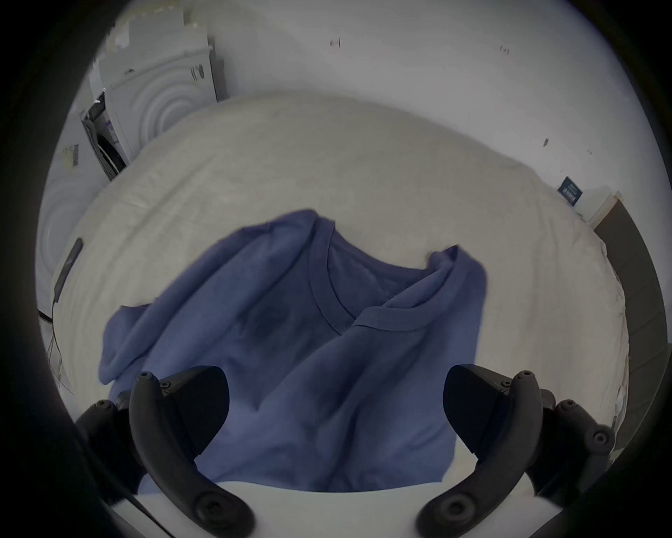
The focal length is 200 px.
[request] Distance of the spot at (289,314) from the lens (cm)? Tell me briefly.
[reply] In this image, the depth of the spot at (289,314) is roughly 16.2 cm.
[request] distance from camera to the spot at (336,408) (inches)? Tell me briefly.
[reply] The spot at (336,408) appears at a camera distance of 4.8 in.
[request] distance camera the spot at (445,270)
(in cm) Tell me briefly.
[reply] The spot at (445,270) is at a depth of 17.8 cm.
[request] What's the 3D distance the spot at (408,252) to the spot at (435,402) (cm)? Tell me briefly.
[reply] The spot at (435,402) lies at a distance from the spot at (408,252) of about 15.0 cm.
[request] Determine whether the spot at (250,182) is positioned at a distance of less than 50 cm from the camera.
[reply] yes
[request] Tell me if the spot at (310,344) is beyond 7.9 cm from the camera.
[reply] yes
